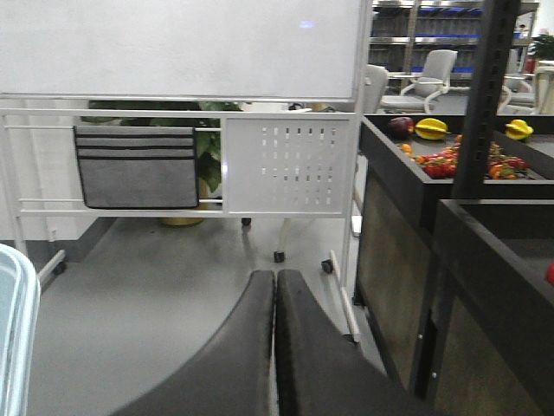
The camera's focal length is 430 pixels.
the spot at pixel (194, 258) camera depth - 2.06 meters
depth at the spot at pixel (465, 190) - 0.81 meters
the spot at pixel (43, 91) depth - 1.40 meters
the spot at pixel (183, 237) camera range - 2.27 meters
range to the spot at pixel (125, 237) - 2.27 meters
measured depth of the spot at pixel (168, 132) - 1.44 meters
